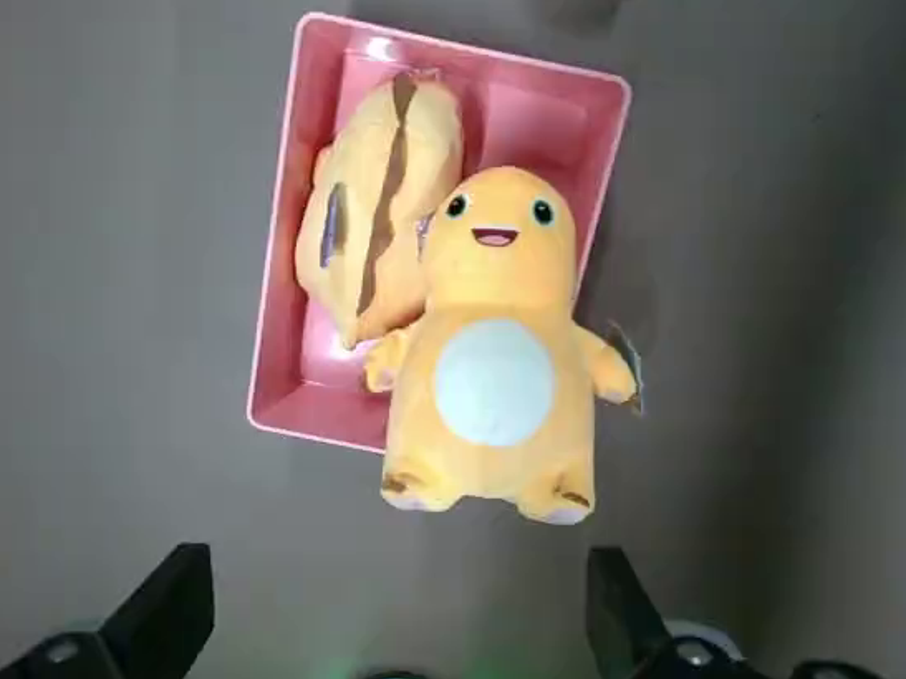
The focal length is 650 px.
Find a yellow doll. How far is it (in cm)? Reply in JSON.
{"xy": [496, 376], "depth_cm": 40.8}
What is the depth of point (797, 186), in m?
0.558
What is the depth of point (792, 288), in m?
0.581
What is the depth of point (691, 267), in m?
0.580
